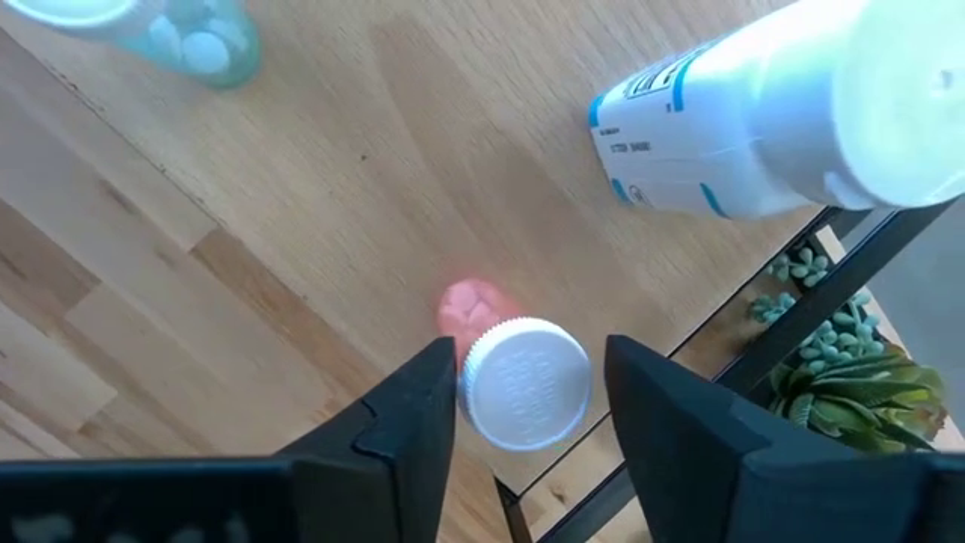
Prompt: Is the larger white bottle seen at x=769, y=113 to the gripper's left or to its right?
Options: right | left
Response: right

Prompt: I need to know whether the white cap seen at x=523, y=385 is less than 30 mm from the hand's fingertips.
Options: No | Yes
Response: Yes

